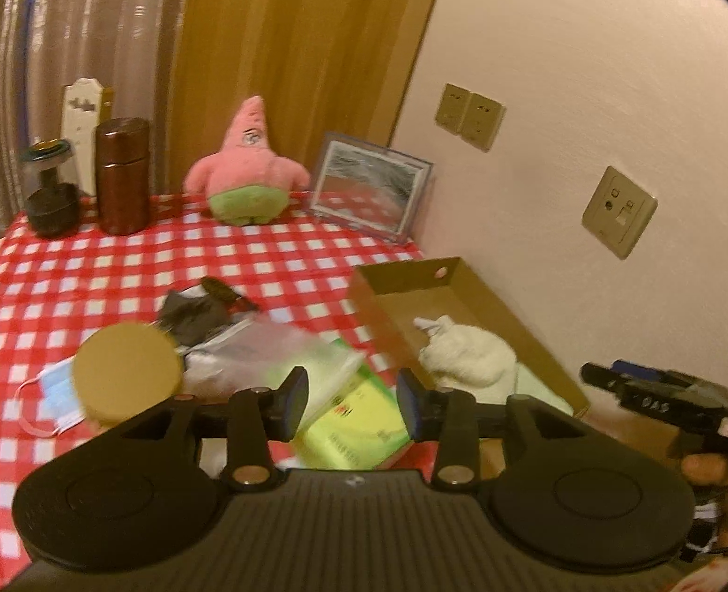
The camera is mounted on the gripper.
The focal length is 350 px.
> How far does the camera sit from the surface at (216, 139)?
It's roughly 24.1 in from the lens.
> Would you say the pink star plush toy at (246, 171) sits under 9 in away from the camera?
no
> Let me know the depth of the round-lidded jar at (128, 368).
It's roughly 8.2 in from the lens.
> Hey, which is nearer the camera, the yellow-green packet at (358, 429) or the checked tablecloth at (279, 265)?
The nearer one is the yellow-green packet.
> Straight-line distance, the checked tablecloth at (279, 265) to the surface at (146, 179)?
roughly 11.5 in
